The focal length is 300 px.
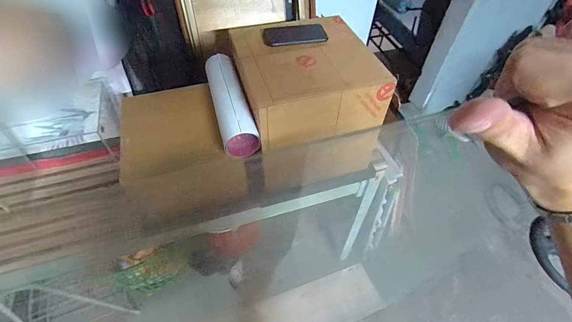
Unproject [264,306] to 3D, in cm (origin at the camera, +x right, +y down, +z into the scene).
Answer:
(-9.5, 64.3, 134.6)

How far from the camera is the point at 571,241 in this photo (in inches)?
8.88

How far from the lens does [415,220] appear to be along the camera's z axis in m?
1.41

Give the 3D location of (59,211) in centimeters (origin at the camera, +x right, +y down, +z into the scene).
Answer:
(-83.0, 18.6, 111.5)

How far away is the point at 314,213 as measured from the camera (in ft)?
4.89

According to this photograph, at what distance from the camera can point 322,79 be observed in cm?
65.2

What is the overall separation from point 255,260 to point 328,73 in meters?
1.00

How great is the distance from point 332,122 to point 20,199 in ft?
3.50

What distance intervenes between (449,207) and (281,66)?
107.3cm

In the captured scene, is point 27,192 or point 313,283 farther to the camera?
point 313,283

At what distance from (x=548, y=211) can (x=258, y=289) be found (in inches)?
51.46

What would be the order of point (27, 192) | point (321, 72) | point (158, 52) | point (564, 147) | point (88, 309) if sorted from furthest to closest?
1. point (88, 309)
2. point (27, 192)
3. point (158, 52)
4. point (321, 72)
5. point (564, 147)

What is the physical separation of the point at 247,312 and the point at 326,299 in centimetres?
35.8

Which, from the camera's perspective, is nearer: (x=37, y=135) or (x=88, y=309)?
(x=37, y=135)

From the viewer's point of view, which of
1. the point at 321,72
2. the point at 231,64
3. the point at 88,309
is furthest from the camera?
the point at 88,309

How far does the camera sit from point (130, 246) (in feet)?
4.12

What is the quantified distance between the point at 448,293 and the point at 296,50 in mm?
1287

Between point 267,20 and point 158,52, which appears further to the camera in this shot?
point 267,20

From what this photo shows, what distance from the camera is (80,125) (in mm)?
894

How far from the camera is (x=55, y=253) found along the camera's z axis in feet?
3.73

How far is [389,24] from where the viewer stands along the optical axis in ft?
7.74

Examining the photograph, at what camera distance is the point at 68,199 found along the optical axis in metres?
1.13

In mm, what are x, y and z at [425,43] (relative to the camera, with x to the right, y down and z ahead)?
(919, -768, 1998)
